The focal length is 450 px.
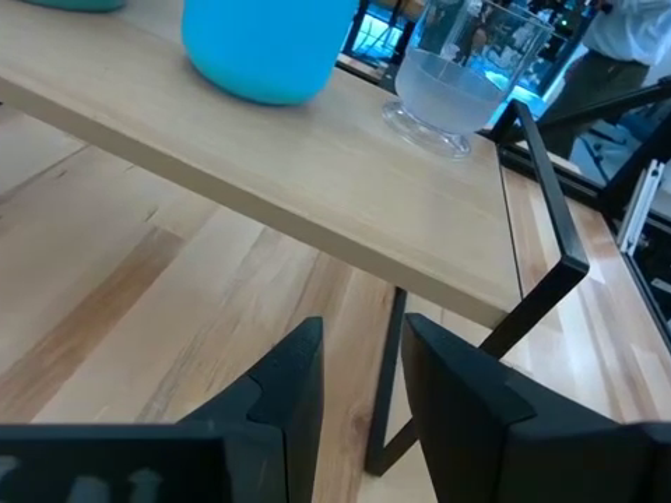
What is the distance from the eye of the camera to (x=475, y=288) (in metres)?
0.188

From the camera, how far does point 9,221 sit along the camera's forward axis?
305 mm

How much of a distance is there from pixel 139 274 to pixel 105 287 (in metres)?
0.025

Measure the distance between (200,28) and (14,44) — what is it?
3.26 inches

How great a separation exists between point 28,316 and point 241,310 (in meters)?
0.132

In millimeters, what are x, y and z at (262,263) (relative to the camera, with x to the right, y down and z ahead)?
(-61, 10, 373)

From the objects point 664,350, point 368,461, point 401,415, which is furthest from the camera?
point 664,350

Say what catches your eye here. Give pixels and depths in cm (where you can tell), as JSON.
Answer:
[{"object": "clear glass cup", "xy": [452, 87]}, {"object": "blue mug", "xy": [266, 48], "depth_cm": 21.8}]

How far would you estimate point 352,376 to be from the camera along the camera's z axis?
32.2 centimetres

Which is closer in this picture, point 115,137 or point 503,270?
point 115,137

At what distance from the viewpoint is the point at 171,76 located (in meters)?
0.229

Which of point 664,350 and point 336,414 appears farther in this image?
point 664,350

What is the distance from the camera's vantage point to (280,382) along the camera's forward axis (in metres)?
0.071

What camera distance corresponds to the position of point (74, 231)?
0.321 meters

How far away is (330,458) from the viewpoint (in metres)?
0.269

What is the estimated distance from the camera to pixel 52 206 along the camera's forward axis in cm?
33.1

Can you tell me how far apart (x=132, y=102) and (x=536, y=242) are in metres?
0.196

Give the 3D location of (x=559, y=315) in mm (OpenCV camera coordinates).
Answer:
(236, 67, 483)
